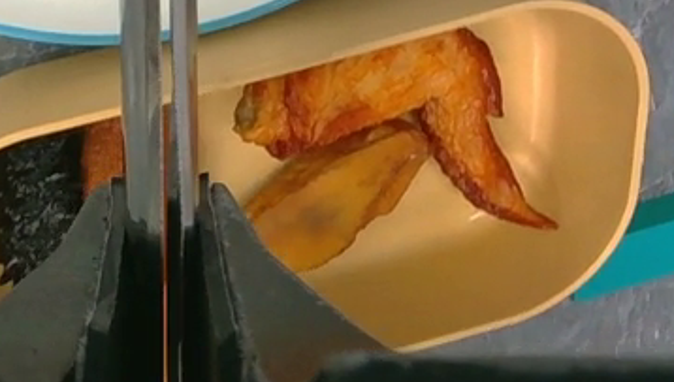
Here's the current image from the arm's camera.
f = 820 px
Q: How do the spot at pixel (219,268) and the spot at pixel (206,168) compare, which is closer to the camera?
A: the spot at pixel (219,268)
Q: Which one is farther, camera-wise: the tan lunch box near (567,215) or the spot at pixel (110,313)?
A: the tan lunch box near (567,215)
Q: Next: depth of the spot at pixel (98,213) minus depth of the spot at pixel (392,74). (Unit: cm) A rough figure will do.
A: -10 centimetres
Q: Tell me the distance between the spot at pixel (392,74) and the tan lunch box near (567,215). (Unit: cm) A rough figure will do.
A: 8 centimetres
